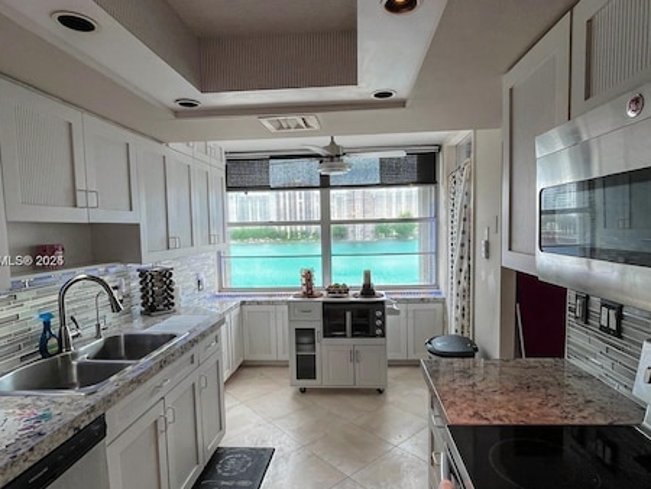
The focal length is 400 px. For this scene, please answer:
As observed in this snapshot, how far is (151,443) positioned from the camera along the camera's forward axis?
71.1 inches

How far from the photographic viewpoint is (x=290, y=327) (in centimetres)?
373

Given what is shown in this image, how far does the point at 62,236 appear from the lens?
7.83 feet

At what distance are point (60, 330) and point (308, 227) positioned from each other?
299 centimetres

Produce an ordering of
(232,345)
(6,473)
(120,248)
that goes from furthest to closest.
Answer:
(232,345) > (120,248) > (6,473)

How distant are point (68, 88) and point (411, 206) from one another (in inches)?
138

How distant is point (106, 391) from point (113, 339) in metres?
0.94

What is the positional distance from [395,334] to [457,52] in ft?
10.7

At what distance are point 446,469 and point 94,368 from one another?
5.49ft

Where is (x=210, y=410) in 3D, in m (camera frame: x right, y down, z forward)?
(-0.72, 1.05, 2.51)

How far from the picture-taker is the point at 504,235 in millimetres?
1604

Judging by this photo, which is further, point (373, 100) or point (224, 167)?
point (224, 167)

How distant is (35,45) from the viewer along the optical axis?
142 centimetres

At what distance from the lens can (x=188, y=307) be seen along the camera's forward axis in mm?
3362

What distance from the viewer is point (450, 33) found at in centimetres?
129

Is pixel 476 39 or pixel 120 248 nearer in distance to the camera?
pixel 476 39

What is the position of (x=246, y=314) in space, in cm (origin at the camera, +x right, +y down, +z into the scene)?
(-84, 76, 429)

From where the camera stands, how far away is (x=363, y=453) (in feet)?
8.66

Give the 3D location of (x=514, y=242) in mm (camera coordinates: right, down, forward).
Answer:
(734, -6, 1511)

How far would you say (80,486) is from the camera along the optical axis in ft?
4.37

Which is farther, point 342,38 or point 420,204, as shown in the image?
point 420,204

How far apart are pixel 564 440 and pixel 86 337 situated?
2.37 m

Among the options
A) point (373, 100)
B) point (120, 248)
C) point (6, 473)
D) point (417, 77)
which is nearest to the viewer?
point (6, 473)
